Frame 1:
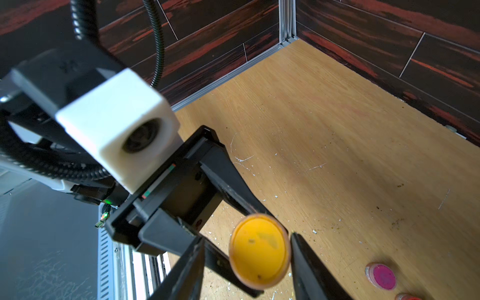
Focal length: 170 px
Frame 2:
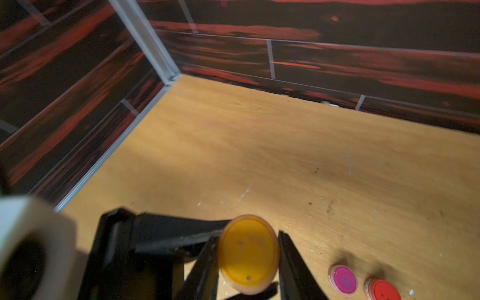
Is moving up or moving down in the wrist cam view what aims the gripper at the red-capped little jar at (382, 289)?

down

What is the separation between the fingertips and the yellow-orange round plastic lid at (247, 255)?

roughly 1.0 centimeters

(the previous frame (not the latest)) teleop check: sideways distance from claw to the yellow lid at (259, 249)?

0.9 centimeters to the right

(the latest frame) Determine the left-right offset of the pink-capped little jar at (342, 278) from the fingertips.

14.1 centimeters to the right

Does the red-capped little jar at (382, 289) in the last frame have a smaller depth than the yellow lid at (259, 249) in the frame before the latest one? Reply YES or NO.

NO

